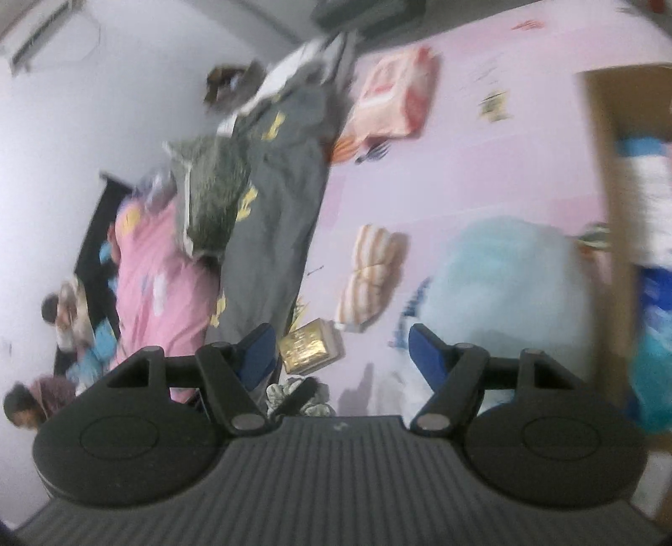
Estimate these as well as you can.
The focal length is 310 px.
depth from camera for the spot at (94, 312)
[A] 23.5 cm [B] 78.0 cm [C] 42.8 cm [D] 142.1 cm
[D]
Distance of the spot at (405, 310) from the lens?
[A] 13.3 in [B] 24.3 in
[A]
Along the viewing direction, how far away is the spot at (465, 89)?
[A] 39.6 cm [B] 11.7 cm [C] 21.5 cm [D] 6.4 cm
[A]
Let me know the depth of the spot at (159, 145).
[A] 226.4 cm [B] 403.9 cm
[A]
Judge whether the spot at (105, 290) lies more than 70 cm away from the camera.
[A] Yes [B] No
[A]
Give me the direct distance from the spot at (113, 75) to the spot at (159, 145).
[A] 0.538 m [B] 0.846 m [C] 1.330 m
[B]
